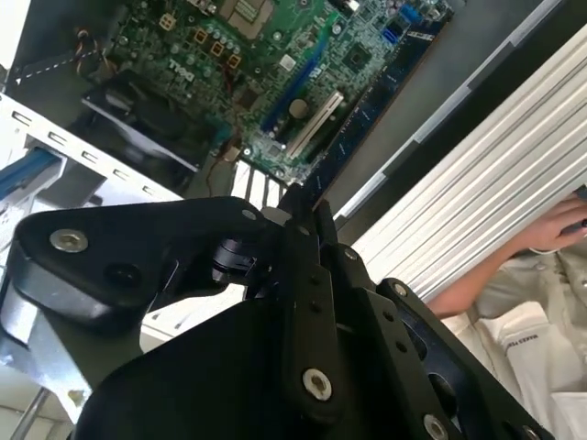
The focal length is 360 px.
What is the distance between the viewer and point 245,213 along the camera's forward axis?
4.61 inches

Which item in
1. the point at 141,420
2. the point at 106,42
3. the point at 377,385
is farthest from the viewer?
the point at 106,42

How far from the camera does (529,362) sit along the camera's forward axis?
0.67 metres

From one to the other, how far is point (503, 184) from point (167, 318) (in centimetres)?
52.7

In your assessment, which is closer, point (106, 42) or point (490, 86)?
point (490, 86)

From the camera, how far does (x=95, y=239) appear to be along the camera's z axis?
7.4 cm

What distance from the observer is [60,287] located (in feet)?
0.21

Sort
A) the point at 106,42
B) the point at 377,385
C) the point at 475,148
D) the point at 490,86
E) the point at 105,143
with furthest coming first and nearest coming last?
the point at 475,148 > the point at 106,42 > the point at 105,143 > the point at 490,86 > the point at 377,385

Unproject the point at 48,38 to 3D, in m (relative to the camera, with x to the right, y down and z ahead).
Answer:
(-0.166, -0.123, 0.244)

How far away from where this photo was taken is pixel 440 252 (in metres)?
0.52

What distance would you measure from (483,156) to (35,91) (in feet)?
1.49

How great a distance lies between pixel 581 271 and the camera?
2.623 feet

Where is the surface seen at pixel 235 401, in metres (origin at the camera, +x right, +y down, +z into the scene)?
(-0.010, 0.031, 0.061)

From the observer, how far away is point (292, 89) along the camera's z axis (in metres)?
0.37

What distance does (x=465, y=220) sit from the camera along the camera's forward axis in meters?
0.49

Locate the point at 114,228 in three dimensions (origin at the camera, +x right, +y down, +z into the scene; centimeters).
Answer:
(-3.9, 0.2, 8.0)

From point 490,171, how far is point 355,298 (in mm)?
431

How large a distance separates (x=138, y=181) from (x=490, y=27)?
0.29m

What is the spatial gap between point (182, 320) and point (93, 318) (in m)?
0.56

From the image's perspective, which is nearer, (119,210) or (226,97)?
(119,210)

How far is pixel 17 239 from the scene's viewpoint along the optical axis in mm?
65

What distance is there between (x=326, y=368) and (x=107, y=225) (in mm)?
55

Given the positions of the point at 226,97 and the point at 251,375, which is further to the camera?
the point at 226,97
